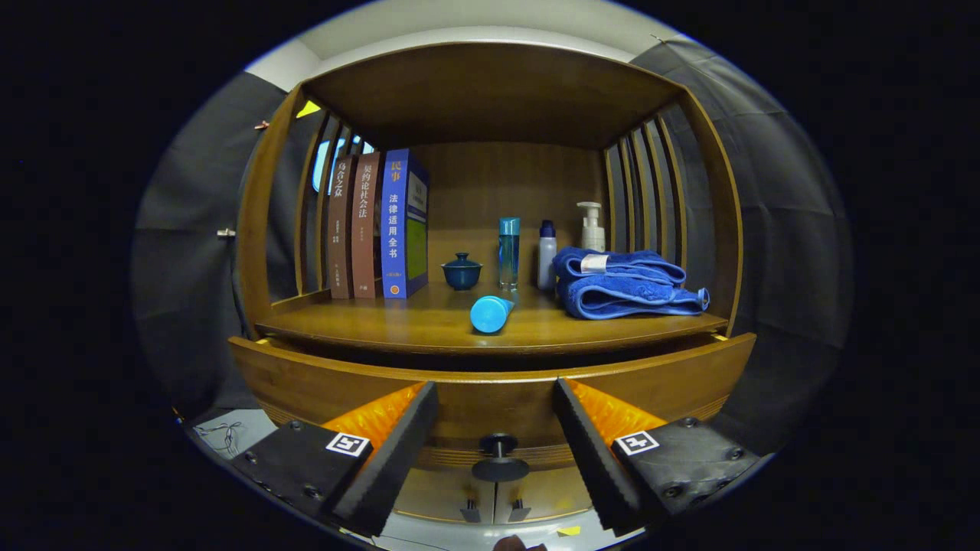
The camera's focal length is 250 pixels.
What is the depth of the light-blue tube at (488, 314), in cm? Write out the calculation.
True span ≈ 3.3 cm
Edge pixels: (471, 309), (506, 320)
Apparent span = sqrt((506 - 471)^2 + (320 - 309)^2) = 37 px
Depth = focal length * true span / apparent span = 250 * 3.3 / 37 = 22.3 cm
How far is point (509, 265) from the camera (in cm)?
43.8
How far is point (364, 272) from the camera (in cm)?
34.8
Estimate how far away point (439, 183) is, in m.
0.489
